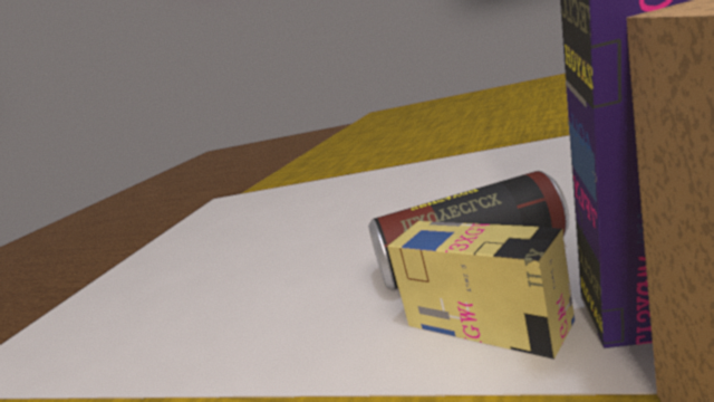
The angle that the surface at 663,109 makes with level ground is 90 deg.
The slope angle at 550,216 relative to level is 82 deg.
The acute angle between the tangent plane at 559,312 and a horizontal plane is 90 deg.
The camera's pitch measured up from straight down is 72 deg.
